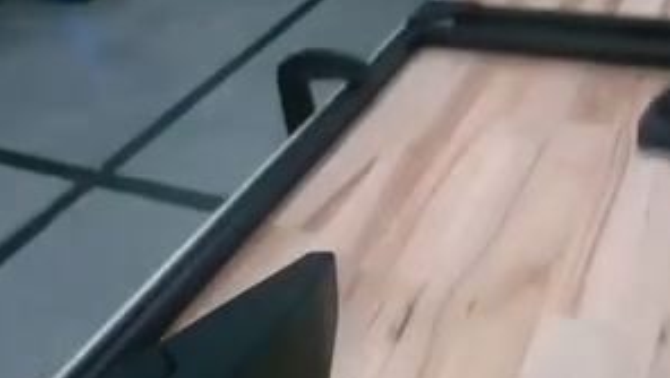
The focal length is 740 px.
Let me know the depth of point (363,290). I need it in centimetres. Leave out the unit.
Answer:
50.6
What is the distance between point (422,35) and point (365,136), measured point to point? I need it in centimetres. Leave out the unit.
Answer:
18.5
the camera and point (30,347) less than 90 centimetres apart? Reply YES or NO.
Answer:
NO
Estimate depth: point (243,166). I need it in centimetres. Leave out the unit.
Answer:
223.7
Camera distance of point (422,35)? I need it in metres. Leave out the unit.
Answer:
0.787
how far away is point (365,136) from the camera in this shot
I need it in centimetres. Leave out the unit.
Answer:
66.3
